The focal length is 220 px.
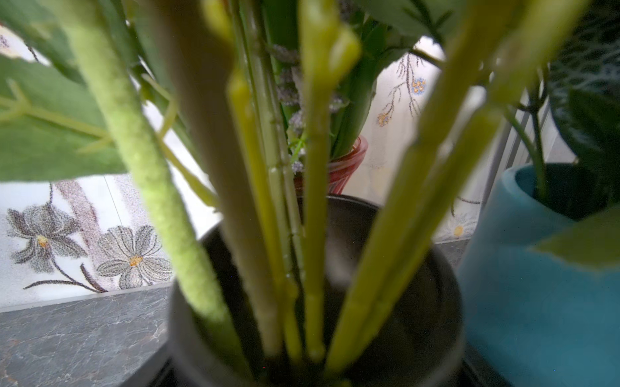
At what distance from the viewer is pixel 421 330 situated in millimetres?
75

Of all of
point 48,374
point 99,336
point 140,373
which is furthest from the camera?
point 99,336

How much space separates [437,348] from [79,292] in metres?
0.473

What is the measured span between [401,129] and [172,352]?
354mm

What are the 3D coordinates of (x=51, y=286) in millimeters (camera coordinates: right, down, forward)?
(-365, 122, 325)

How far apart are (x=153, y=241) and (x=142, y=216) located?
3.6cm

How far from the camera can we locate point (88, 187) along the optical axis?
296 millimetres

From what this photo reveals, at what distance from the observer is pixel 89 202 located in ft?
0.984

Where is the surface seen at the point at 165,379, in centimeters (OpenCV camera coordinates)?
(-3.9, 4.7, 6.3)

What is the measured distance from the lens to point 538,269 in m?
0.078

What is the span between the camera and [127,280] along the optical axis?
1.116 ft

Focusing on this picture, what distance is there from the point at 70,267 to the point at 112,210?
0.342 ft

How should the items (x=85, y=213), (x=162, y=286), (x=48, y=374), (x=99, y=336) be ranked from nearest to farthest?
(x=48, y=374)
(x=99, y=336)
(x=85, y=213)
(x=162, y=286)

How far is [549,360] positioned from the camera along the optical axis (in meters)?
0.079

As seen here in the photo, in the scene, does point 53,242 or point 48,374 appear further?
point 53,242

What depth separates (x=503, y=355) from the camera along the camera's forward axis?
3.56 inches

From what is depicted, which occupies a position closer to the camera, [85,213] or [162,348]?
[162,348]

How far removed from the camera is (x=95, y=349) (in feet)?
0.884

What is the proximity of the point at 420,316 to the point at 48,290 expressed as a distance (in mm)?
486

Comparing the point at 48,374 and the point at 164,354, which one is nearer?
the point at 164,354

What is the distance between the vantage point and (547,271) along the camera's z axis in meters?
0.076

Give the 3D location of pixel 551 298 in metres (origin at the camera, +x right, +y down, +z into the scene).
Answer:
(0.081, 0.033, 0.075)

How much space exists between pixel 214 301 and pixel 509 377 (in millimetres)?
116
